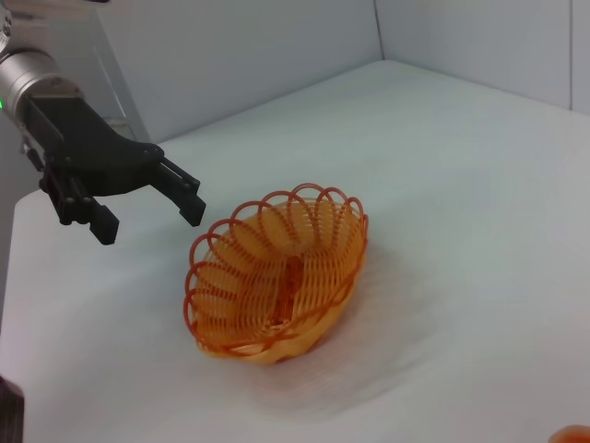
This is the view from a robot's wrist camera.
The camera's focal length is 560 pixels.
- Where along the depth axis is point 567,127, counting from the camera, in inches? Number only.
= 22.4
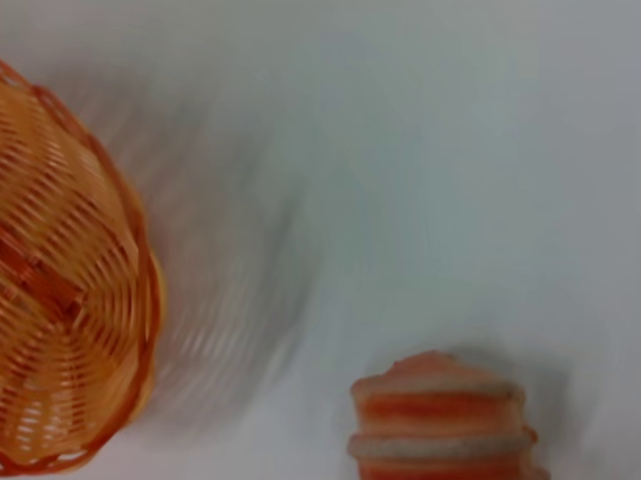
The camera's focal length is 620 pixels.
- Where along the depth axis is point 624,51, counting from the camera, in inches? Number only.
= 8.7
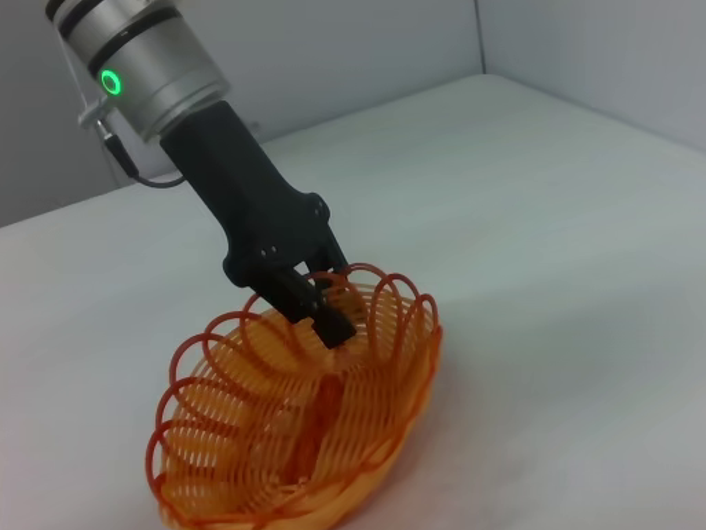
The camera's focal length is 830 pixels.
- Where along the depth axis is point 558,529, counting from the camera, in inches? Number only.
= 14.0
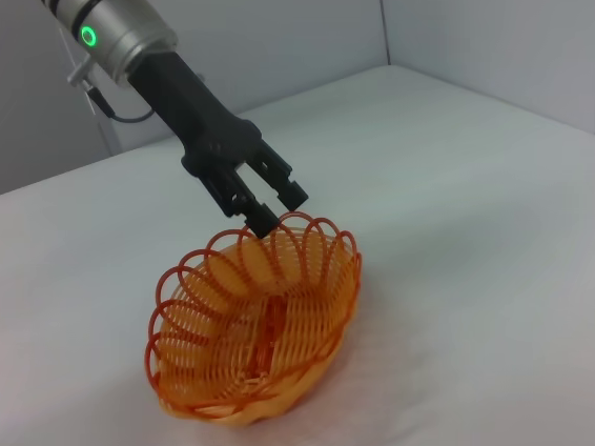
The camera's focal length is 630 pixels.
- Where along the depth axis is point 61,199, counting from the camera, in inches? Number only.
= 29.9
